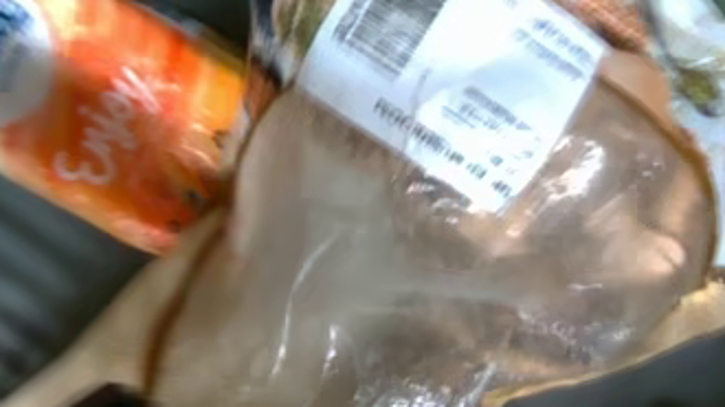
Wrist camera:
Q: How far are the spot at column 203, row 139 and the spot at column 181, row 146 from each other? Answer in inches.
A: ~0.2 inches
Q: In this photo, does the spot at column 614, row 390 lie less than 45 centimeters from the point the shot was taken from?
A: yes
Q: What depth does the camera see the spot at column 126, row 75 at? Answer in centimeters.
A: ~16.3 centimeters
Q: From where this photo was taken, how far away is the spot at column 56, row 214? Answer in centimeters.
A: ~20.3 centimeters
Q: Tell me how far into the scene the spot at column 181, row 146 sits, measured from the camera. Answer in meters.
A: ~0.168 meters
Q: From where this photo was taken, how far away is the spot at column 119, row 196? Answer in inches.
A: ~6.8 inches
